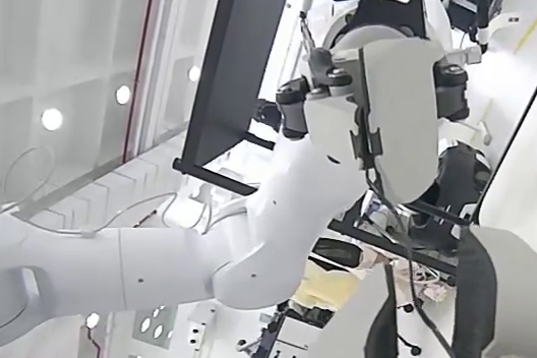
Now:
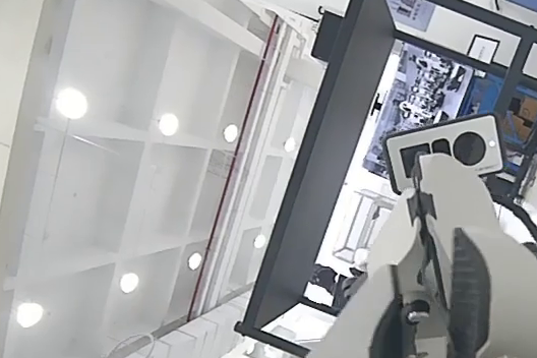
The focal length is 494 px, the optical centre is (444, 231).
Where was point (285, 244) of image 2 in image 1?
[220, 76]
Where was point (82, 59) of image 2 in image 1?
out of view
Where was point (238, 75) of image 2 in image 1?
out of view
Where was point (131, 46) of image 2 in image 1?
out of view
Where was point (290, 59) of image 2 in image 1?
out of view
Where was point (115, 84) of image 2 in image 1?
out of view
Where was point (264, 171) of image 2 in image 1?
out of view
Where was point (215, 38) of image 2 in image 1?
out of view
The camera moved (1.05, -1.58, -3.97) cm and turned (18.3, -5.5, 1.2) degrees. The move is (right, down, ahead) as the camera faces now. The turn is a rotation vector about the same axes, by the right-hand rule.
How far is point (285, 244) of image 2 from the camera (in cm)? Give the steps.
Match in image 1: (220, 76)
Lens distortion: small
With the camera's turn undone = (220, 76) rotated by (-18.3, 5.5, -1.2) degrees = (282, 245)
Shift in x = 282 - 285 = -3 px, too small to triangulate
Estimated depth ≈ 95.4 cm
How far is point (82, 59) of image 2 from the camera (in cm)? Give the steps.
Match in image 1: out of view, so can't triangulate
Estimated depth ≈ 257.4 cm
